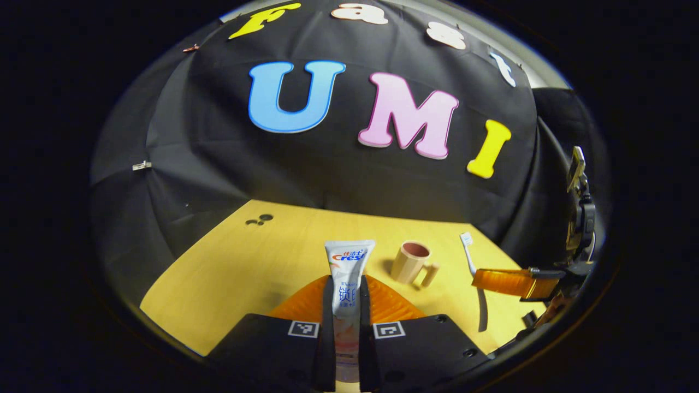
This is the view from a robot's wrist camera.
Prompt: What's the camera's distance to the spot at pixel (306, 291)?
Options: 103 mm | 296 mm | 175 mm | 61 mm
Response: 103 mm

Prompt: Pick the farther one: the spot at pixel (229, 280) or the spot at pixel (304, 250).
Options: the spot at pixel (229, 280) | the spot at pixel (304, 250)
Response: the spot at pixel (304, 250)

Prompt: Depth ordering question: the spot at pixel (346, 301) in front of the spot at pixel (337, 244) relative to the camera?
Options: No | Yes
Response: Yes

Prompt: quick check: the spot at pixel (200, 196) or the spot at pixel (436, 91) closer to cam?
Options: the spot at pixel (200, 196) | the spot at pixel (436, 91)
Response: the spot at pixel (436, 91)

